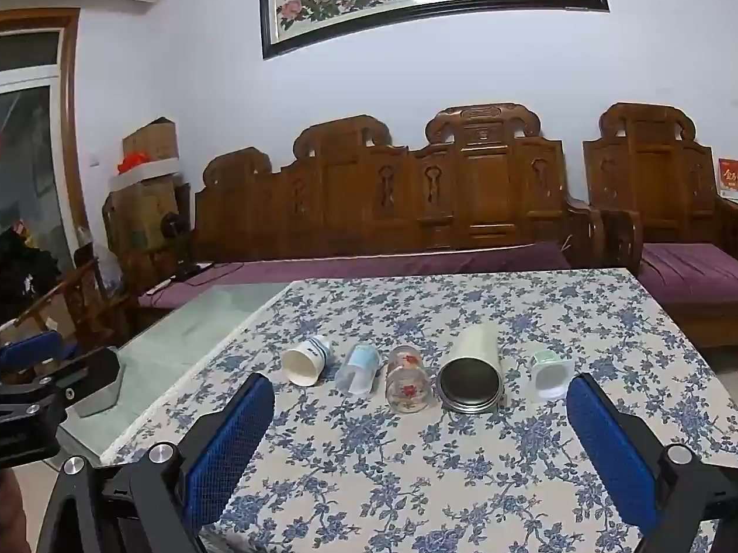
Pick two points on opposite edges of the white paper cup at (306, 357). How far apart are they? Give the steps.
Physical span ≈ 6.5 cm
Edge pixels: (298, 343), (318, 378)
Span in pixels = √((318 - 298)² + (378 - 343)²) = 40 px
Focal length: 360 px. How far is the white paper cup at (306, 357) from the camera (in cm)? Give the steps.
Depth = focal length · physical span / span in pixels = 360 · 6.5 / 40 = 58.5 cm
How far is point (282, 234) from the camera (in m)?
1.822
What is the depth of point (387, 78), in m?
1.547
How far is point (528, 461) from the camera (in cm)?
37.5
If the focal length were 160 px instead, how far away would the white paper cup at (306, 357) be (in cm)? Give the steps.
Depth = focal length · physical span / span in pixels = 160 · 6.5 / 40 = 26.0 cm
